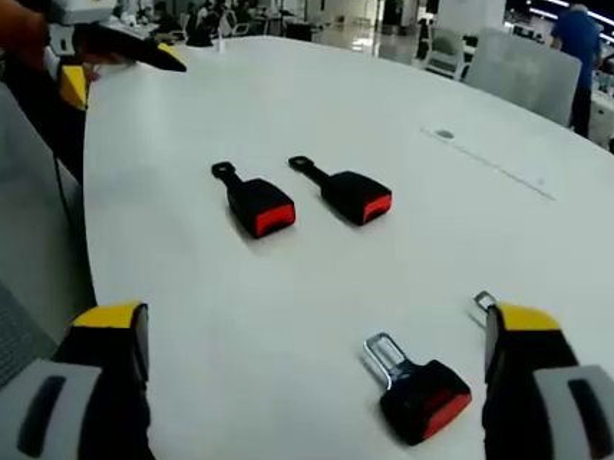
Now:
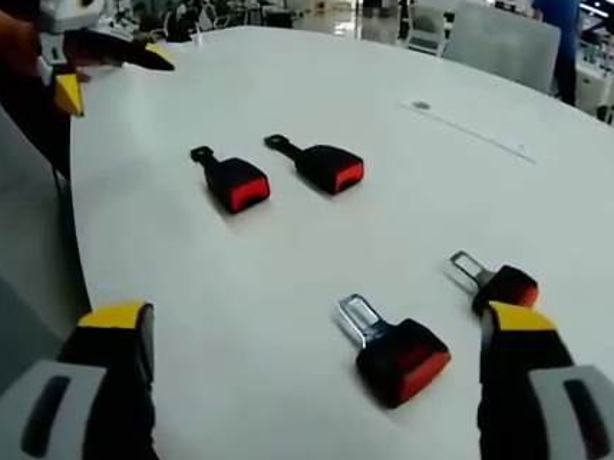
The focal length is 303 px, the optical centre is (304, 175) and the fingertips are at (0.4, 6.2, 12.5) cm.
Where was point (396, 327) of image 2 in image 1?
[422, 367]
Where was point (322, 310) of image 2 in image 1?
[346, 345]
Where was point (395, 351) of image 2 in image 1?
[419, 393]
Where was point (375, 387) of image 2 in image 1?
[396, 426]
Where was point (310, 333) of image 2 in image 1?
[333, 368]
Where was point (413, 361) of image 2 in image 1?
[437, 403]
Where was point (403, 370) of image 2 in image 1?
[426, 411]
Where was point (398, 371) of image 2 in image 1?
[421, 411]
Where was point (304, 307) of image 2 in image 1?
[328, 341]
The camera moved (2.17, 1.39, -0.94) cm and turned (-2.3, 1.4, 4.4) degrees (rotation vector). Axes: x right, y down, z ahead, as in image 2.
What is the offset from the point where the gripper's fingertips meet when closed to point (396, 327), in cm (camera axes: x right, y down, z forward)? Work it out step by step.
In image 1: (422, 367)
Lens distortion: too large to triangulate
Estimated depth ≈ 17.1 cm
Right of the camera ≈ 5.9 cm
Down from the camera ≈ 9.8 cm
Offset = (right, down, depth) - fingertips = (5.9, 9.8, 17.1) - (0.4, 6.2, 12.5) = (5.5, 3.6, 4.6) cm
Between the fingers? no
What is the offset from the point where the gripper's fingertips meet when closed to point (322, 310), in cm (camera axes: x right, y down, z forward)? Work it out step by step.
In image 1: (346, 345)
Lens distortion: too large to triangulate
Estimated depth ≈ 20.8 cm
Right of the camera ≈ 1.3 cm
Down from the camera ≈ 10.0 cm
Offset = (right, down, depth) - fingertips = (1.3, 10.0, 20.8) - (0.4, 6.2, 12.5) = (0.9, 3.8, 8.3) cm
Between the fingers? no
